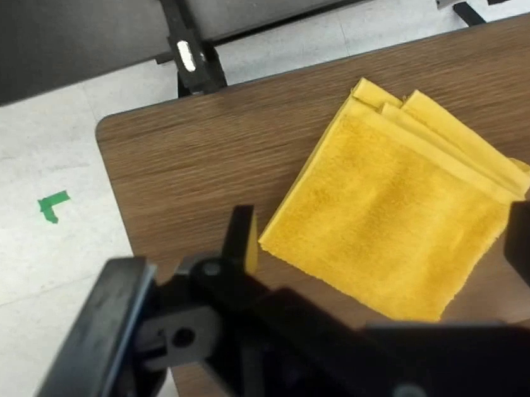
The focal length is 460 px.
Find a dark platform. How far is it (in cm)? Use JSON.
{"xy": [46, 19], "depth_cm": 32.5}
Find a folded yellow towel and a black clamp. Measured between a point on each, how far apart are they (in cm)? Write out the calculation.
Folded yellow towel: at (387, 194), depth ≈ 42.1 cm
Black clamp: at (187, 56), depth ≈ 29.2 cm
Gap in the image plane ≈ 17.6 cm
Depth gap = 42.1 - 29.2 = 12.9 cm
Total distance = √(gap in the image plane² + depth gap²) = √(17.6² + 12.9²) = 21.8 cm
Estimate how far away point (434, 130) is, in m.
0.414
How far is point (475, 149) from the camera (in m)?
0.416
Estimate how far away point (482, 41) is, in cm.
41.5
